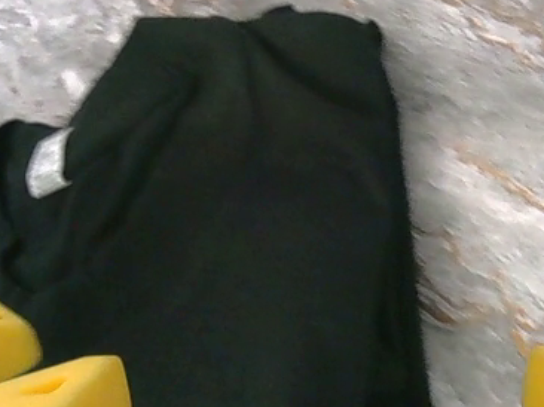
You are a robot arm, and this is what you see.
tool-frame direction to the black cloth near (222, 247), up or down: down
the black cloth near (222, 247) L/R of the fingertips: left
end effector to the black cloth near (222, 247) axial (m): 0.112
